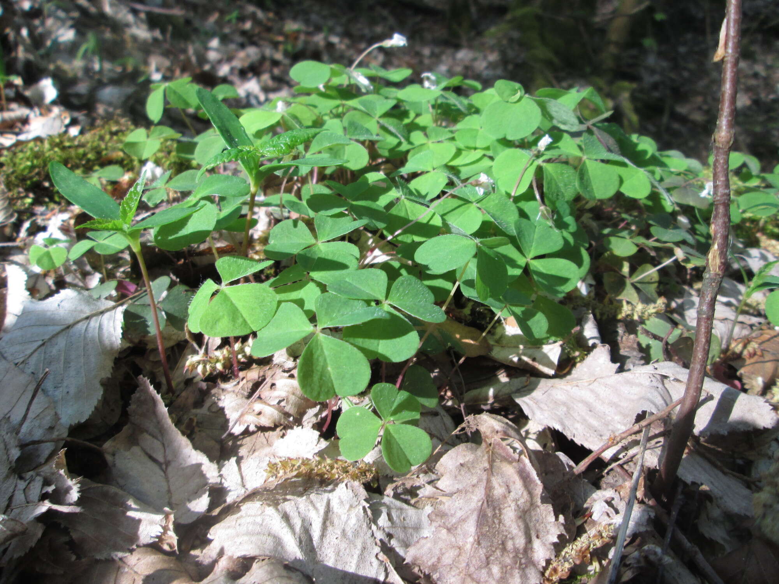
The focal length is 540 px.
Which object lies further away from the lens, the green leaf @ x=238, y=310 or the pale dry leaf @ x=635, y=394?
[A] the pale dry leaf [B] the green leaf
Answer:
A
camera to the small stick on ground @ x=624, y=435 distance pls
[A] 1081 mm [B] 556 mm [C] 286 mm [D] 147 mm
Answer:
D
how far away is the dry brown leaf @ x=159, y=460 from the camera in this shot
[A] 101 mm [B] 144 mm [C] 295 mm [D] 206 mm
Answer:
B
